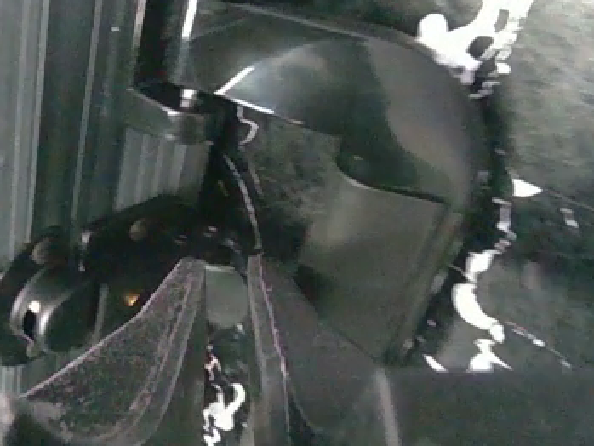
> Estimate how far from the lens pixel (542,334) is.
0.148 metres
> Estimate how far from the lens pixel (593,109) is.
0.128 metres
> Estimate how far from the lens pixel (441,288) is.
0.158 metres
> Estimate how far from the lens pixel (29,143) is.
0.122 metres
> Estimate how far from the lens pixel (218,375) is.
0.210 metres
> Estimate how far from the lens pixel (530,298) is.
0.146 metres
